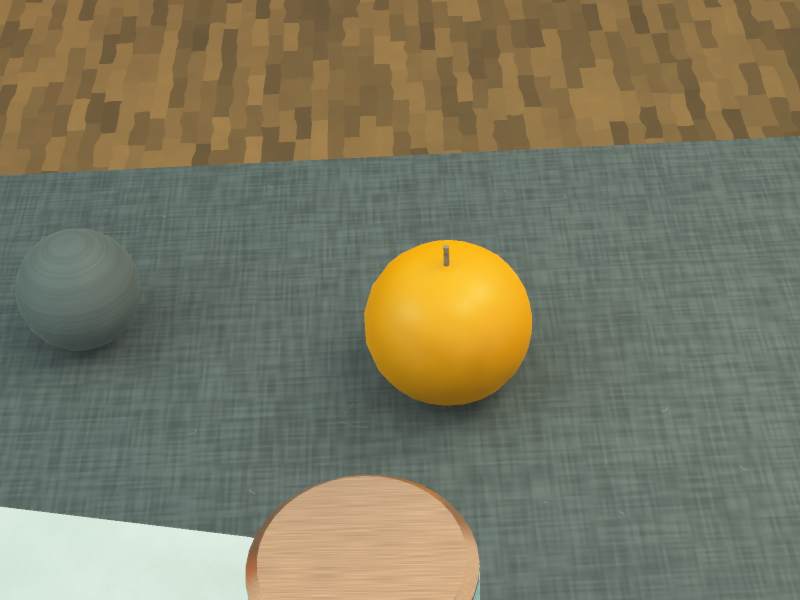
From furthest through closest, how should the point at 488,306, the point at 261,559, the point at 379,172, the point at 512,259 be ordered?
1. the point at 379,172
2. the point at 512,259
3. the point at 488,306
4. the point at 261,559

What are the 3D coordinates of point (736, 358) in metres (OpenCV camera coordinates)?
(0.154, 0.027, 0.668)

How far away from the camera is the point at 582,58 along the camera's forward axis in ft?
8.06

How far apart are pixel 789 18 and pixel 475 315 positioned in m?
2.08

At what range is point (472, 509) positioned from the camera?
2.000 ft

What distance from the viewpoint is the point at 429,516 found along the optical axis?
468mm

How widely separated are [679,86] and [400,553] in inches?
79.79

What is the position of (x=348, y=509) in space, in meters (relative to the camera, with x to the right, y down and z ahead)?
(-0.017, 0.068, 0.472)

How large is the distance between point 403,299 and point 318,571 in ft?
0.60

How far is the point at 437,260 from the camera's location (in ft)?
2.04

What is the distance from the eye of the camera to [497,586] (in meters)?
0.58

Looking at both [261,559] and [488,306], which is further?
[488,306]

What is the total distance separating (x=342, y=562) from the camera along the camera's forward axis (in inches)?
17.96

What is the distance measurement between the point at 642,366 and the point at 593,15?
197.2 centimetres

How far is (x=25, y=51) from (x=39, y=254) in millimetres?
1988

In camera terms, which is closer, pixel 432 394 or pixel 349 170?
pixel 432 394

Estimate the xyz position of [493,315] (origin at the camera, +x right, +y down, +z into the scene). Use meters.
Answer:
(0.039, 0.007, 0.612)

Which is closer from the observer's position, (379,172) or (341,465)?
(341,465)

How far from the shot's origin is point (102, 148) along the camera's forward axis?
232.3 cm

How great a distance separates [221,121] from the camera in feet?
7.75

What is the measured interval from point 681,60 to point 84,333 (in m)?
1.93

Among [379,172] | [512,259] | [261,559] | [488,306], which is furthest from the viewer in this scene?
[379,172]

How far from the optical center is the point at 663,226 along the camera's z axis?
2.422 feet
